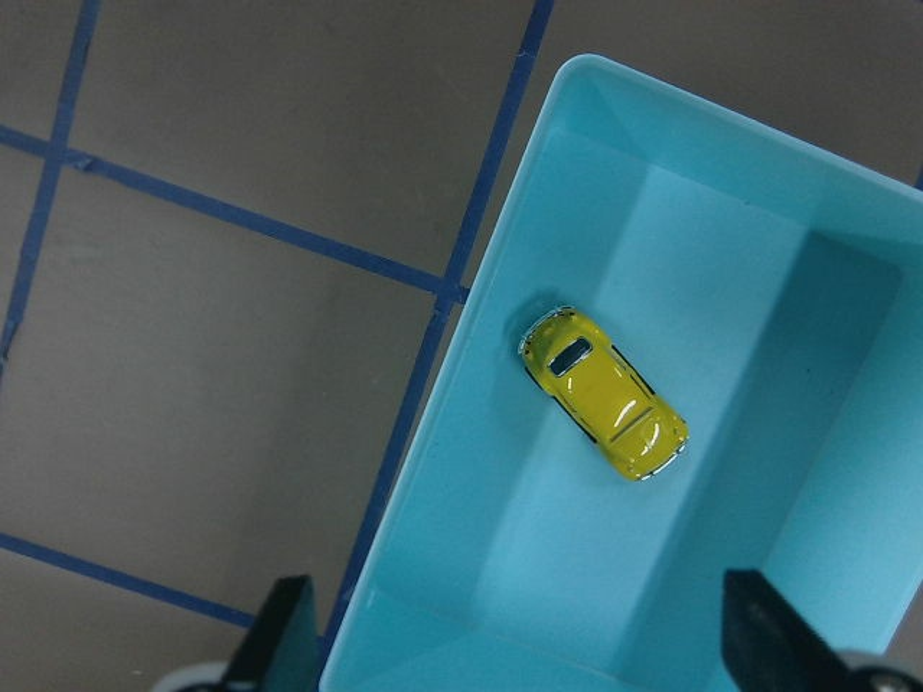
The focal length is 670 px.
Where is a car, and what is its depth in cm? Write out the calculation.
Location: (568, 353)
Edges: (537, 322), (668, 464)
Apparent span = sqrt((668 - 537)**2 + (464 - 322)**2) = 193 px
Physical span ~ 10.9 cm
Depth = focal length * physical span / apparent span = 670 * 10.9 / 193 = 37.8 cm
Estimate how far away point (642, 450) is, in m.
0.369
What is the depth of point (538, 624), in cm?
41.6
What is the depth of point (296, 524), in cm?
41.3
